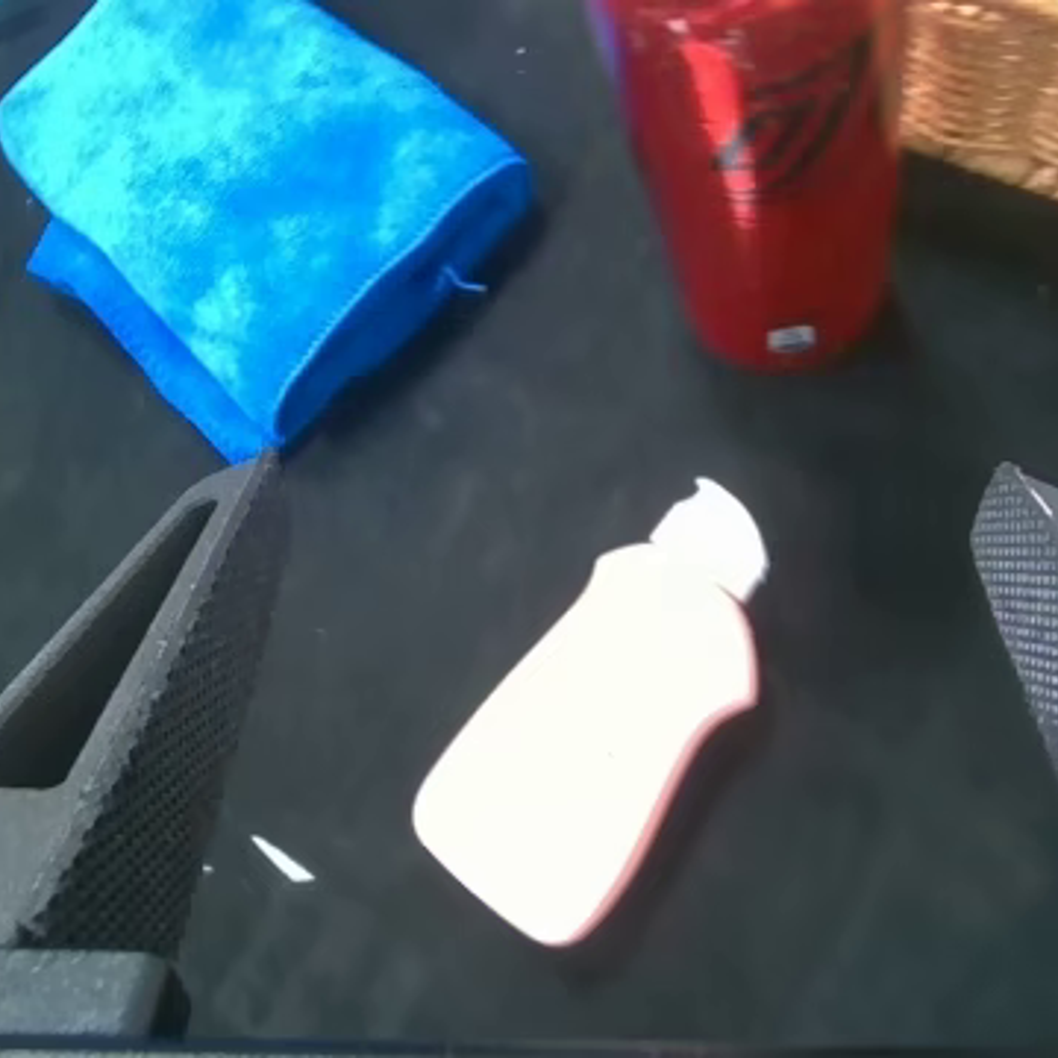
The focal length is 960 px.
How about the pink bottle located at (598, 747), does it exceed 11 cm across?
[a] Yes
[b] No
b

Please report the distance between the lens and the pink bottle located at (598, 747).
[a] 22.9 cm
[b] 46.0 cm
a

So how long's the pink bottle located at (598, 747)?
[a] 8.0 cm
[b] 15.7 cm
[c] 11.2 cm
c

